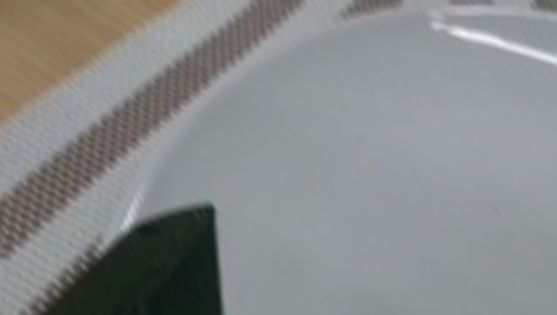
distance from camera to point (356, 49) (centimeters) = 17.9
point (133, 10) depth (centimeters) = 20.5
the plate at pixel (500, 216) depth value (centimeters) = 16.2
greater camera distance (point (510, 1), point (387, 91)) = point (510, 1)
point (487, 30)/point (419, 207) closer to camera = point (419, 207)
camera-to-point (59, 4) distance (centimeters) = 20.4
